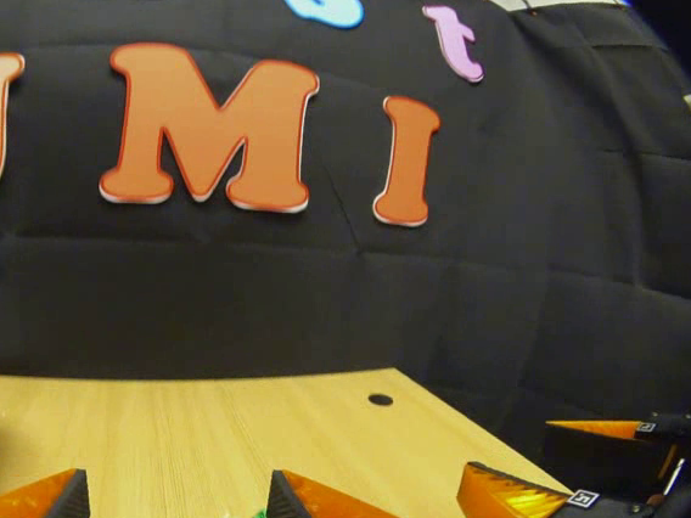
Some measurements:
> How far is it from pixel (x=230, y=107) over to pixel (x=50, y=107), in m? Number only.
0.273
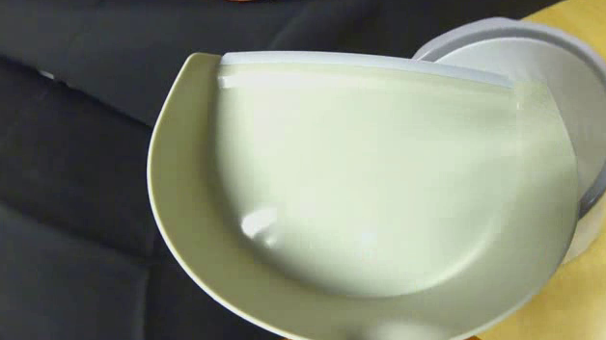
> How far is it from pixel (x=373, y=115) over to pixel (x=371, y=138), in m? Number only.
0.012
